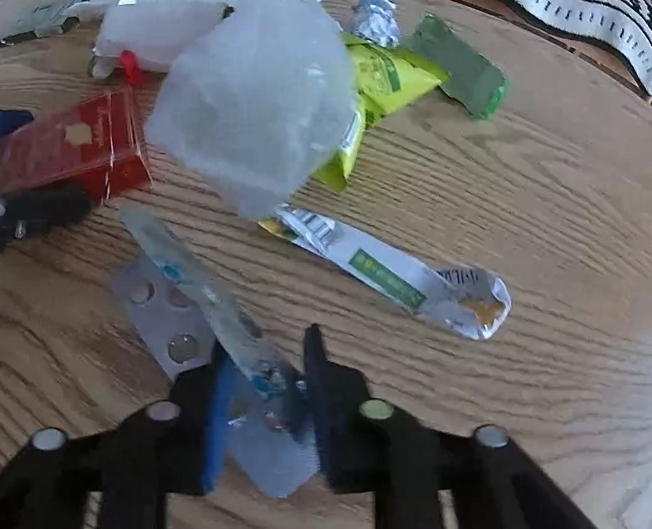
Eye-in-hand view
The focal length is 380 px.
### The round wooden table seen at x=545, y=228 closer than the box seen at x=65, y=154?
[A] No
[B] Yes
[A]

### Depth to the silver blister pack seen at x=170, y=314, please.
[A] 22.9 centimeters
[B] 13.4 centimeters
[B]

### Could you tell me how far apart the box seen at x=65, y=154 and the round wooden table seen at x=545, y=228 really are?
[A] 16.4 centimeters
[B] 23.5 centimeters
[B]

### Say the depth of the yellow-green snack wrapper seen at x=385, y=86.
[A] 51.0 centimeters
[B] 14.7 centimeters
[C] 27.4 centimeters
[B]

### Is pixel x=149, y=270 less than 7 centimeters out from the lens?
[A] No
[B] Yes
[A]

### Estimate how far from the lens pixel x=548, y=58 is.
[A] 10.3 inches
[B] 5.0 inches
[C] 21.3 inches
[A]

